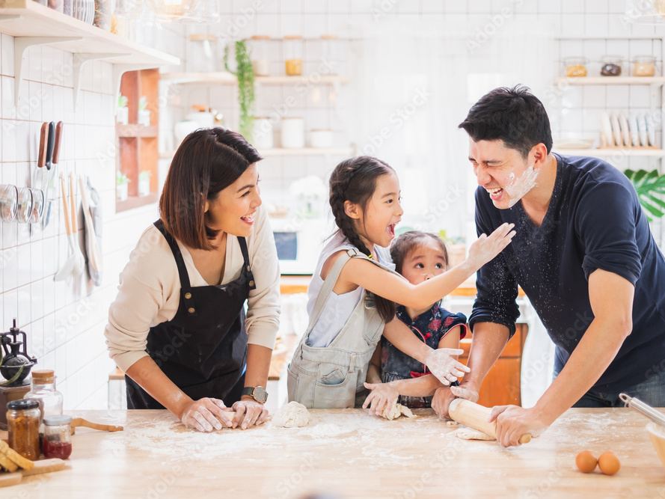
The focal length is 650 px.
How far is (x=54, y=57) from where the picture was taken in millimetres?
2207

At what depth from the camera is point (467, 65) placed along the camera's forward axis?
4120 millimetres

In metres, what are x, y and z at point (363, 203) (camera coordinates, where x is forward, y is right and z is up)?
(1.76, 0.08, 0.12)

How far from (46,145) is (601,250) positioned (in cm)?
167

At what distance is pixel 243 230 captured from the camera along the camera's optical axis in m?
1.63

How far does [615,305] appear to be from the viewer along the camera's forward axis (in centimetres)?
131

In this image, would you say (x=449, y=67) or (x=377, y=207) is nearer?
(x=377, y=207)

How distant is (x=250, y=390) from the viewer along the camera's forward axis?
64.5 inches

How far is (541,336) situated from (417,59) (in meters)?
1.89

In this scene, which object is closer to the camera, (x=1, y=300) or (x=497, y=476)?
(x=497, y=476)

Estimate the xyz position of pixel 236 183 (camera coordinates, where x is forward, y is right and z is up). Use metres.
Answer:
(1.61, -0.24, 0.16)

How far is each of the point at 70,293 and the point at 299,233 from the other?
6.25 ft

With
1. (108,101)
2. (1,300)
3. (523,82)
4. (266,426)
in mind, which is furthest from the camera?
(523,82)

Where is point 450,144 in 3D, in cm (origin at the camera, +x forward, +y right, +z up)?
(415, 75, 67)

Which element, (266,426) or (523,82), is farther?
(523,82)

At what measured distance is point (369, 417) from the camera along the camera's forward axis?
60.8 inches

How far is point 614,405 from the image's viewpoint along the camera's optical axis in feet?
5.33

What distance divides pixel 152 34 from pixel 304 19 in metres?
1.06

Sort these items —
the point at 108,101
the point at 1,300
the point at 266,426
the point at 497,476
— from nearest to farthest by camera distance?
the point at 497,476, the point at 266,426, the point at 1,300, the point at 108,101

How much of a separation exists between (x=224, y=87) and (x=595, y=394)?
3.23m

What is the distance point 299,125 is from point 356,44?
0.65 meters

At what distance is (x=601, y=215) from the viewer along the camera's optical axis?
4.50 feet

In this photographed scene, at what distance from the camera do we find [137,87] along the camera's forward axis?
10.6 feet
